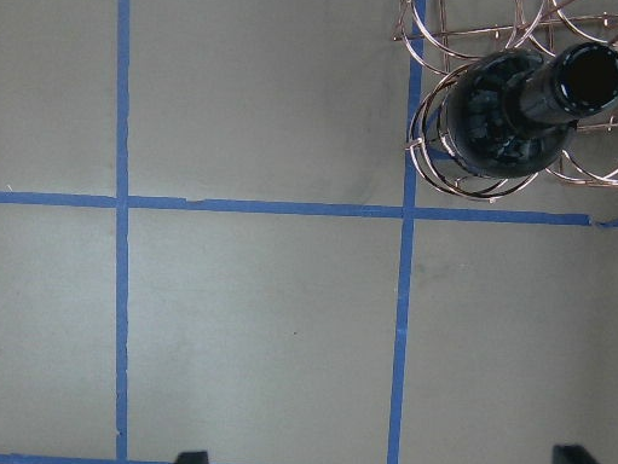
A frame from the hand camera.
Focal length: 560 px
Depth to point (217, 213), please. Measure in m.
Somewhere near 0.484 m.
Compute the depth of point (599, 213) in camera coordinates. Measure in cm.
Point (599, 213) sits about 46.2 cm away.
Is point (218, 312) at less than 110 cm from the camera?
Yes
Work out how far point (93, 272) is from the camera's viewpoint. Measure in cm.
The camera is 49.6 cm from point (93, 272).
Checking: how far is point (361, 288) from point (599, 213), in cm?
It's about 21.2 cm.
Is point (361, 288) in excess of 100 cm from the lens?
No
